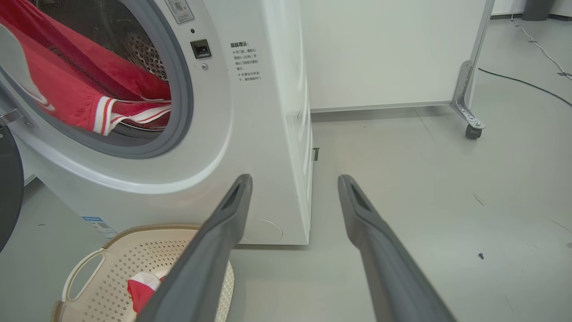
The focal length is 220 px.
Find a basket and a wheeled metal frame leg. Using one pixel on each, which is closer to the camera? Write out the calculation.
Basket: at (144, 249), depth ≈ 48.9 cm
Wheeled metal frame leg: at (475, 126), depth ≈ 71.6 cm
Compare the depths: 48.9 < 71.6
Answer: basket
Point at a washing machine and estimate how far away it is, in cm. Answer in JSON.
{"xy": [140, 172], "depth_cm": 41.8}
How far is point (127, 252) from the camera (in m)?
0.471
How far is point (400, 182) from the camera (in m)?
0.643
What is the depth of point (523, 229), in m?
0.478
